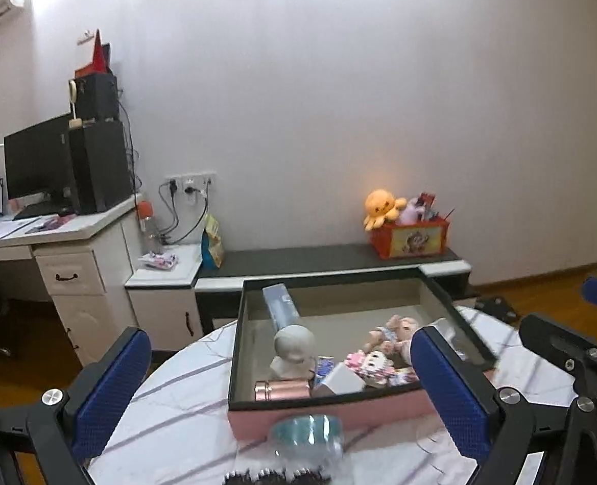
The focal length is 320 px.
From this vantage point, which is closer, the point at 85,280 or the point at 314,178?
the point at 85,280

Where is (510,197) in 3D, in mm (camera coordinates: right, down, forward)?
(1204, -246, 1476)

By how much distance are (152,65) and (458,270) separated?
62.90 inches

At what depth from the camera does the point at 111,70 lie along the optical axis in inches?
44.03

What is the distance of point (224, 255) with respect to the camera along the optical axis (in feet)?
4.64

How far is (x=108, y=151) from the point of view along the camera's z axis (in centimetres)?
106.3

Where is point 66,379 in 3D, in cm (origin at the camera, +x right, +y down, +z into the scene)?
(-106.1, 64.4, 106.3)

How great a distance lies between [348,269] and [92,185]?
3.465 ft

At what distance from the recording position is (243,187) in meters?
1.37

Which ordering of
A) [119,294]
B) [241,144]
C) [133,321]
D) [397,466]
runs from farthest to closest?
[241,144] > [133,321] > [119,294] > [397,466]

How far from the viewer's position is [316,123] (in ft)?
4.25

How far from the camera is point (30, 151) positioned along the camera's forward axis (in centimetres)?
105.9

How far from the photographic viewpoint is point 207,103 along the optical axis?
122.8 cm

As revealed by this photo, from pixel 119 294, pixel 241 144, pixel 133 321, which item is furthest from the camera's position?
pixel 241 144

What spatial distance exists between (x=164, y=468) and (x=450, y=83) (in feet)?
5.46

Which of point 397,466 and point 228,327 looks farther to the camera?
point 228,327

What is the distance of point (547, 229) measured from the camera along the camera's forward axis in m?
1.57

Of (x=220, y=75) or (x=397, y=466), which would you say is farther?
(x=220, y=75)

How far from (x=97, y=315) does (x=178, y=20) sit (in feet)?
4.26

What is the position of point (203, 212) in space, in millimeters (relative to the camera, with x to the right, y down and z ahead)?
(-429, -136, 1379)

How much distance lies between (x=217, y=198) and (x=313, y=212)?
0.44 m

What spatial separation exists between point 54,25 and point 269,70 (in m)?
1.24

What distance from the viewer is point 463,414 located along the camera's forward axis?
70 millimetres
